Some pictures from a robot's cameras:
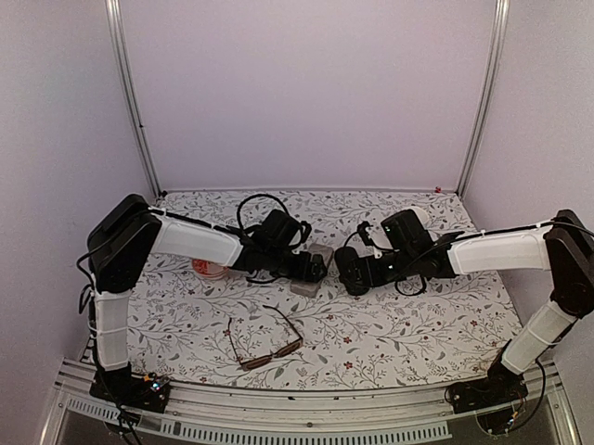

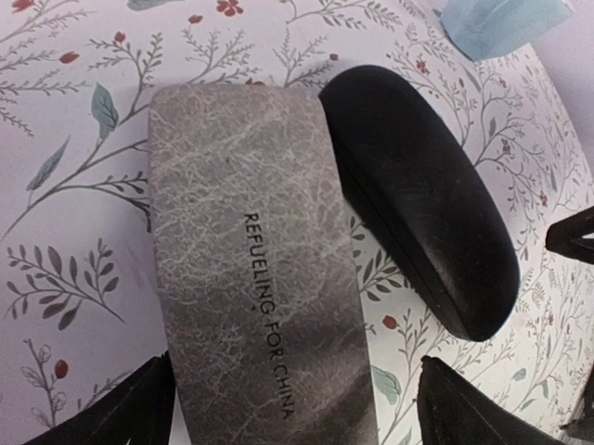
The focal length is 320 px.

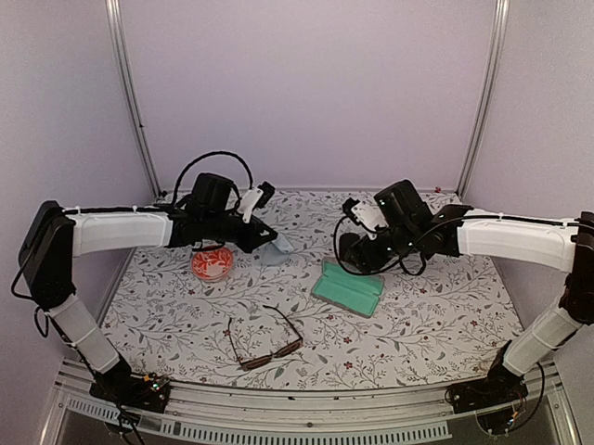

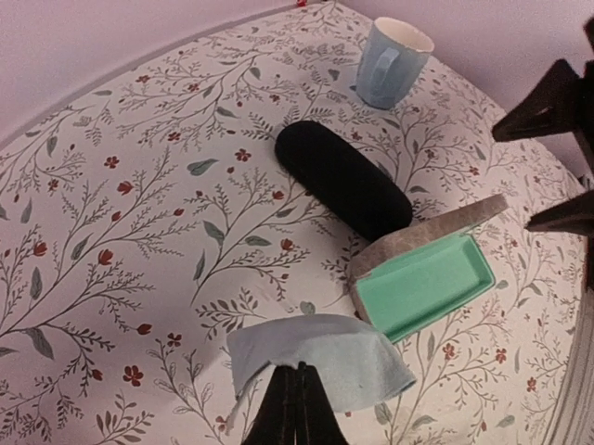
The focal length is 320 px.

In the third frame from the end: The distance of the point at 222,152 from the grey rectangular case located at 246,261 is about 0.035 m.
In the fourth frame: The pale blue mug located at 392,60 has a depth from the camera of 0.311 m.
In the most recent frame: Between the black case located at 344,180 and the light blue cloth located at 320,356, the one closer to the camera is the light blue cloth.
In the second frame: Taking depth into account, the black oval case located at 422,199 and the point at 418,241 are 0.018 m apart.
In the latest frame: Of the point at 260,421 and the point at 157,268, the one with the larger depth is the point at 157,268.
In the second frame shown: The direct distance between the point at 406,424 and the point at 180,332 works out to 0.136 m.
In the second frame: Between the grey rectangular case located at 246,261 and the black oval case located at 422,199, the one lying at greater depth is the black oval case.
